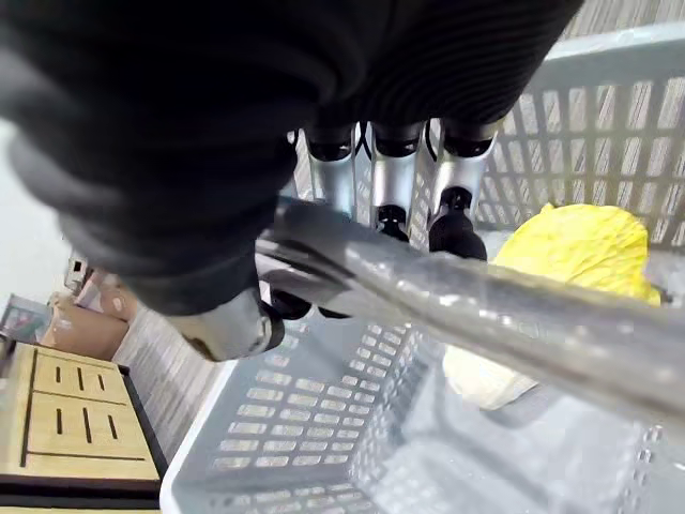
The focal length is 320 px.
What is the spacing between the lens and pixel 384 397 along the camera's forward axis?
0.355m

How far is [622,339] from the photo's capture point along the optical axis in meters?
0.065

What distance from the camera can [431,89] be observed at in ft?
0.252

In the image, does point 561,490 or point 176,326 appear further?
point 561,490

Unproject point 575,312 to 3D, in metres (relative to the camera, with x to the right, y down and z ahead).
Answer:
(0.052, 0.009, 0.070)

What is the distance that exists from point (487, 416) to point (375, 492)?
0.444ft

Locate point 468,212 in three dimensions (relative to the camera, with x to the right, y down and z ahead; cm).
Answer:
(5.7, -2.4, 13.9)

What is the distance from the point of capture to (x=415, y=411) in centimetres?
33.6

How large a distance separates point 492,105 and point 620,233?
0.214m

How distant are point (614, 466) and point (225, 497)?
0.975 feet

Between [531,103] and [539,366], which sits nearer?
[539,366]

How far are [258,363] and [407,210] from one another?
0.178 m

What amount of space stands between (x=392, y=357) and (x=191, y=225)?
324 mm

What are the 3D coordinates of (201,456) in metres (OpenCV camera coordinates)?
(-0.099, 0.140, 0.244)

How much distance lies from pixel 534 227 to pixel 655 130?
90mm

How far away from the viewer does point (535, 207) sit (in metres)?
0.286

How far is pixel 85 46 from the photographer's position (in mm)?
40

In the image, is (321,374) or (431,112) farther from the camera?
(321,374)

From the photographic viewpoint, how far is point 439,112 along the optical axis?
87mm

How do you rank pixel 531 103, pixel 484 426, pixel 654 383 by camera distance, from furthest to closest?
pixel 484 426, pixel 531 103, pixel 654 383

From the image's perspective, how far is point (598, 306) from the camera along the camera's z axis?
6.9cm

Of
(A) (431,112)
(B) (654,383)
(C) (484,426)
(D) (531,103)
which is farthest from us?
(C) (484,426)

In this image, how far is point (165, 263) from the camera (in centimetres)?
6.5
